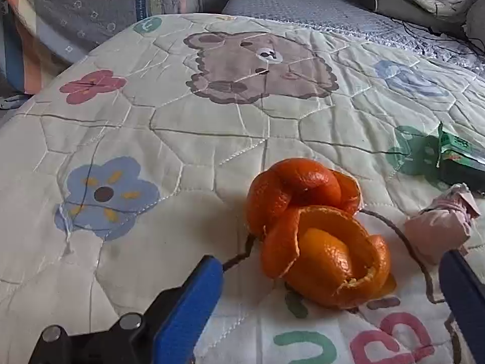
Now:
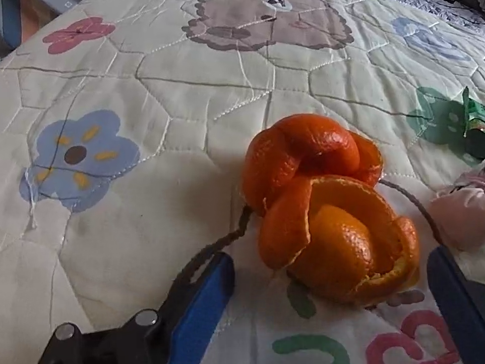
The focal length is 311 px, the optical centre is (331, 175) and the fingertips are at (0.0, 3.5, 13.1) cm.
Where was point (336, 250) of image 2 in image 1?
[319, 261]
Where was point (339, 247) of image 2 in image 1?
[322, 259]
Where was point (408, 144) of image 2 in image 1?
[387, 178]
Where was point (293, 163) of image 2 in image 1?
[285, 197]
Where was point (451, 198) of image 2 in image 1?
[420, 219]
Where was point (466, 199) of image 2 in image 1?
[432, 219]
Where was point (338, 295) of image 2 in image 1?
[324, 298]
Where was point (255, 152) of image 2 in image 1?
[255, 190]
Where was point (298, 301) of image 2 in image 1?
[293, 305]
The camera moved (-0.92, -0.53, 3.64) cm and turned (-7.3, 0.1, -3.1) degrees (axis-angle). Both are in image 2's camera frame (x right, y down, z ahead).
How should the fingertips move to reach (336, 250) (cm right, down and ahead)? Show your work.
Same point in image 1: (319, 261)
Lens distortion: small
Without the rotation = (319, 261) rotated by (7.3, -0.1, 3.1) degrees = (315, 219)
Disparity in y = 219 - 250 = -31 px
Pixels from centre = 219 - 175 = 44 px
Depth = (focal length * move down - pixels from centre * move ahead) / disparity = (311 * (-0.53) - 44 * 3.64) / (-31) = (-164.83 - 160.16) / (-31) = -324.99 / (-31) = 10.5 cm
Right of the camera = (x - centre x) * depth / focal length = (336 - 331) * 10.5 / 311 = 0.2 cm
Down from the camera = (y - centre y) * depth / focal length = (250 - 175) * 10.5 / 311 = 2.5 cm
From the fingertips = (right, down, depth) - fingertips = (0.2, 2.5, 10.5) - (0.0, 3.5, 13.1) = (0.2, -1.0, -2.6) cm
Between the fingers? maybe
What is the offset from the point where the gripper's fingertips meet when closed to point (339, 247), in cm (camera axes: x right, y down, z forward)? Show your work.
Same point in image 1: (322, 259)
Lens distortion: small
Without the rotation = (322, 259) rotated by (7.3, -0.1, 3.1) degrees = (318, 217)
Disparity in y = 217 - 247 = -30 px
Pixels from centre = 217 - 175 = 42 px
Depth = (focal length * move down - pixels from centre * move ahead) / disparity = (311 * (-0.53) - 42 * 3.64) / (-30) = (-164.83 - 152.88) / (-30) = -317.71 / (-30) = 10.6 cm
Right of the camera = (x - centre x) * depth / focal length = (339 - 331) * 10.6 / 311 = 0.3 cm
Down from the camera = (y - centre y) * depth / focal length = (247 - 175) * 10.6 / 311 = 2.5 cm
From the fingertips = (right, down, depth) - fingertips = (0.3, 2.5, 10.6) - (0.0, 3.5, 13.1) = (0.3, -1.0, -2.5) cm
Between the fingers? maybe
